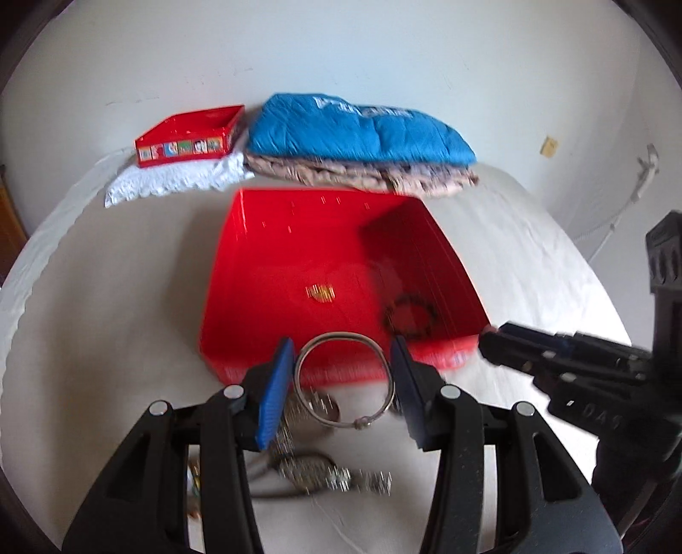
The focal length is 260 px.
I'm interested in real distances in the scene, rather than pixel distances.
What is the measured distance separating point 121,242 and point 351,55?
2.255 feet

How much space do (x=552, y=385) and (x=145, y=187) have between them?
60.0 cm

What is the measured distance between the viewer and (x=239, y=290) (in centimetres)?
28.1

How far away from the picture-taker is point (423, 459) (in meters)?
0.187

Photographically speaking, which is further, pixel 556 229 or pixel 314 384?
pixel 556 229

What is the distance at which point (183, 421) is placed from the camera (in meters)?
0.061

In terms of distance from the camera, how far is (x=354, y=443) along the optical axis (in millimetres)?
193

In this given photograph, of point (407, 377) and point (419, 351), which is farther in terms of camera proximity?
point (419, 351)

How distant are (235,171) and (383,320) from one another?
0.380 m

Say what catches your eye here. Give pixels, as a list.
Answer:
- silver ring (343, 379)

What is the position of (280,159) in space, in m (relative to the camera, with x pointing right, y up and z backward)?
(-0.120, 0.234, -0.458)

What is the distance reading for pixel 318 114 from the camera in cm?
44.1

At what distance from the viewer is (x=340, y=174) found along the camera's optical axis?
465mm

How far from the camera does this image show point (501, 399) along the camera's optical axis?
23.2 cm

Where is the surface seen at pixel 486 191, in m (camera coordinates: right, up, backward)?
(0.381, 0.234, -0.588)

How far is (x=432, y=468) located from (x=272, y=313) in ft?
0.731

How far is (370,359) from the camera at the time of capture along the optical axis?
188mm

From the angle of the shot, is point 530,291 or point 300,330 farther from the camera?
point 530,291
